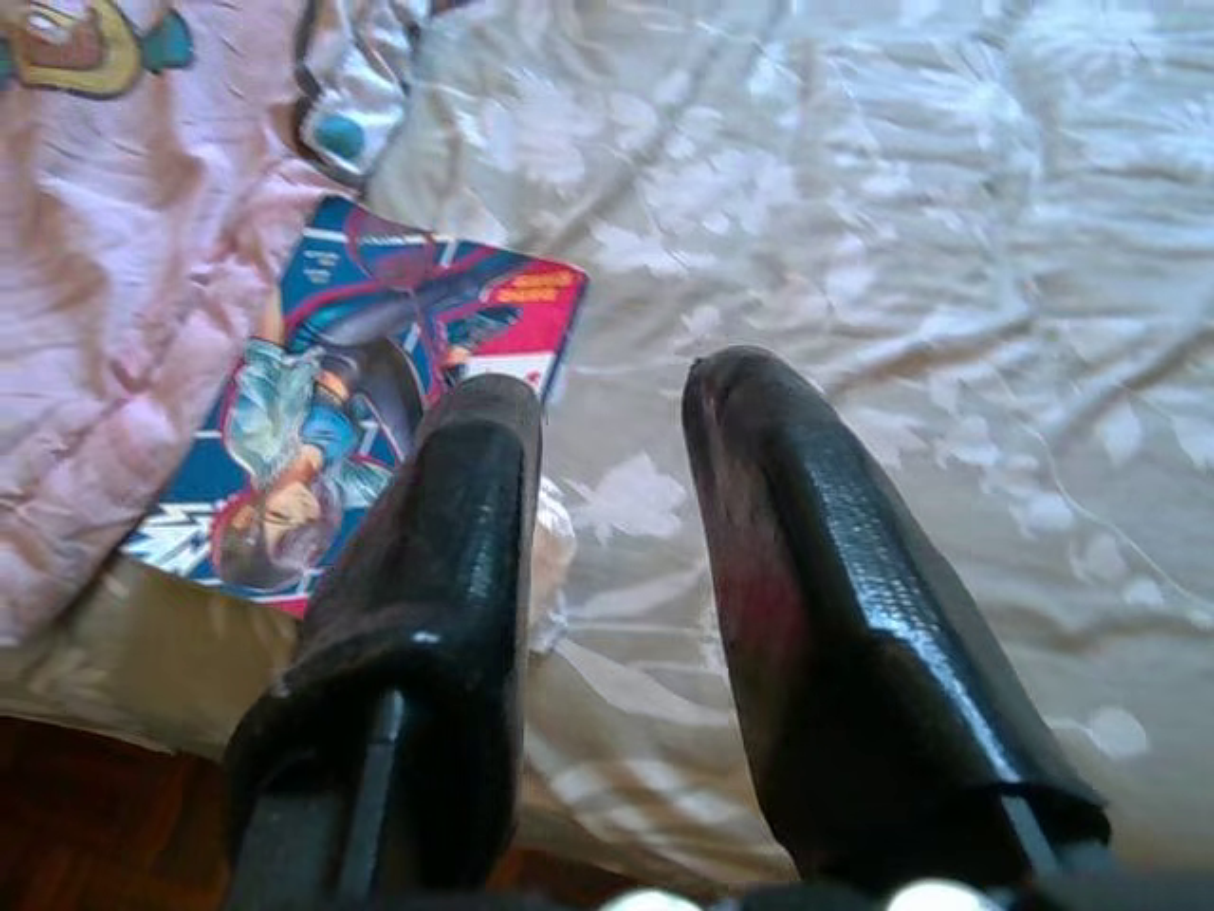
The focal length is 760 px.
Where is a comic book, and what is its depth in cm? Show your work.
Position in the image: (386, 312)
Endpoints: (258, 600), (465, 241)
Size in pixels = sqrt((465 - 258)**2 + (600 - 241)**2) = 414 px
Actual size ~ 20.8 cm
Distance = focal length * actual size / size in pixels = 760 * 20.8 / 414 = 38.2 cm
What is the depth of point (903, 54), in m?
0.488
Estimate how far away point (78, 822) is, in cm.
74.3
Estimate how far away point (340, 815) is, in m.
0.062
